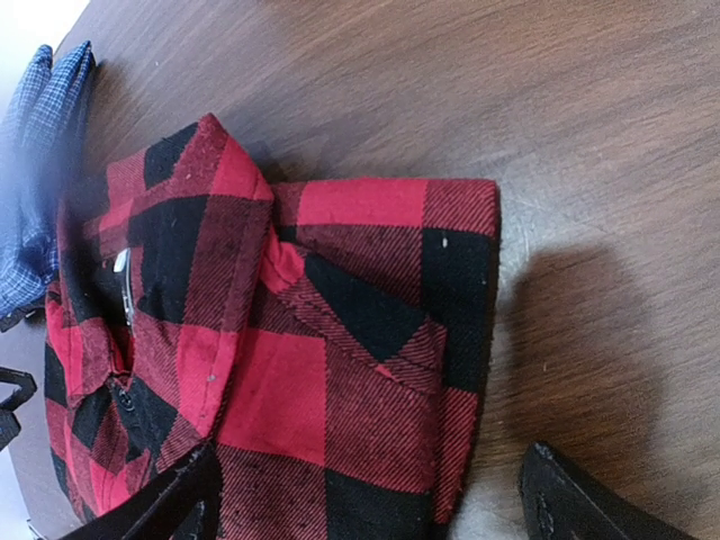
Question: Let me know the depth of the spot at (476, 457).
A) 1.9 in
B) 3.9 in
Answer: B

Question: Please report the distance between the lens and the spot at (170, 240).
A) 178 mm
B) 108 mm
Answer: B

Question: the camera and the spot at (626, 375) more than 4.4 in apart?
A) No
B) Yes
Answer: A

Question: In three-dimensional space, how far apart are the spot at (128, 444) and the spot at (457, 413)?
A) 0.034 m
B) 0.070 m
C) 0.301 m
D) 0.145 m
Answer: D

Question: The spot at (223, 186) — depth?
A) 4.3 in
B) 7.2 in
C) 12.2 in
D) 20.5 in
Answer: A

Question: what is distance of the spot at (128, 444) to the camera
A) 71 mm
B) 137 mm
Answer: B

